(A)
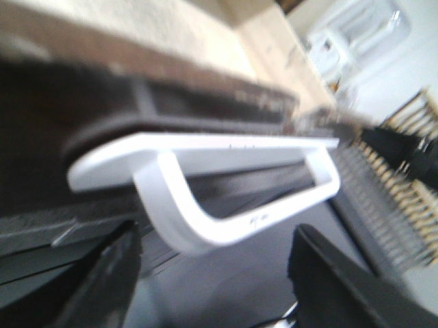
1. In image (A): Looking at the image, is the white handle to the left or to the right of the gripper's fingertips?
left
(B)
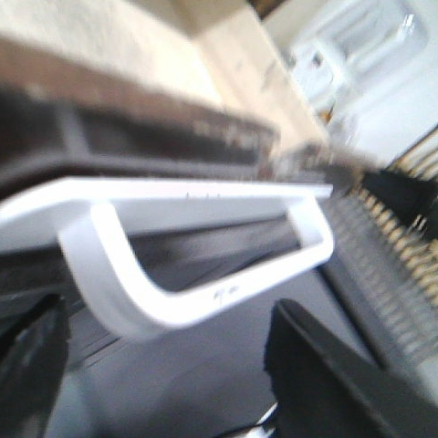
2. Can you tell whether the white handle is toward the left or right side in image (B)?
left
